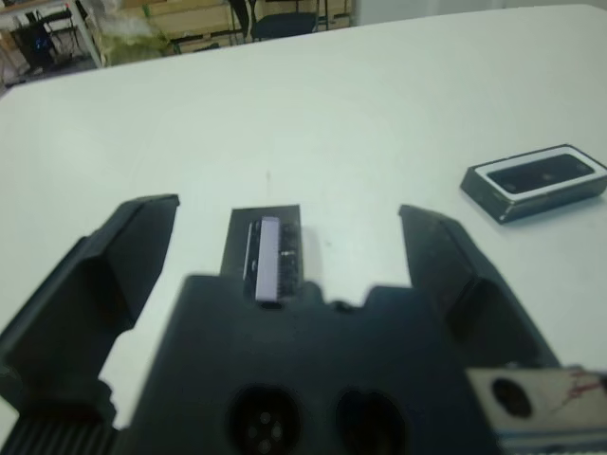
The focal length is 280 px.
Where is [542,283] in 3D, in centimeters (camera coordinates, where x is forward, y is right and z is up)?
(17.7, 16.2, -3.5)

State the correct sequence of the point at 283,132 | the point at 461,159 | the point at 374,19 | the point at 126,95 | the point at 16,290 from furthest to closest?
1. the point at 374,19
2. the point at 126,95
3. the point at 283,132
4. the point at 461,159
5. the point at 16,290

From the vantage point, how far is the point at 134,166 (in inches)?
12.54

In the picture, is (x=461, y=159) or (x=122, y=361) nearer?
(x=122, y=361)

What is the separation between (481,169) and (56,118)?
0.577 meters

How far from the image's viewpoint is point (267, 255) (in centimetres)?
18.2

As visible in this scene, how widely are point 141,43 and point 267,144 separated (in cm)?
203.2

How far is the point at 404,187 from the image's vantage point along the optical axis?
25.1 cm

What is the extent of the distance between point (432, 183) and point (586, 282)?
125 mm

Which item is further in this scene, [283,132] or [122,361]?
[283,132]

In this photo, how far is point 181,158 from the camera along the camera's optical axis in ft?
1.047

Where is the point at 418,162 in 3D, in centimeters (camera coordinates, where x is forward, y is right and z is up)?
(27.3, 12.6, 6.5)

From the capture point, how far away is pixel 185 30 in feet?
8.016

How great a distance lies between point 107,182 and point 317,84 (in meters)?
0.316

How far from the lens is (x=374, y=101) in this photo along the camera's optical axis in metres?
0.367

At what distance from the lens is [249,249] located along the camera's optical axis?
7.41 inches

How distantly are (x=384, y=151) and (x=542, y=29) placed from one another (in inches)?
21.66

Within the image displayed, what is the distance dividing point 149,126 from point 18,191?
0.168 m

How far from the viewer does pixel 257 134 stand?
0.340 meters

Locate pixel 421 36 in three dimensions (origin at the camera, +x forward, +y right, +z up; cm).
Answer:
(53.3, 25.4, 37.2)

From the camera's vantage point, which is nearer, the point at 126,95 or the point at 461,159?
the point at 461,159

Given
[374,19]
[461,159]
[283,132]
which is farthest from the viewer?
[374,19]

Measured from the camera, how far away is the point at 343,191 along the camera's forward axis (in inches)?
10.03
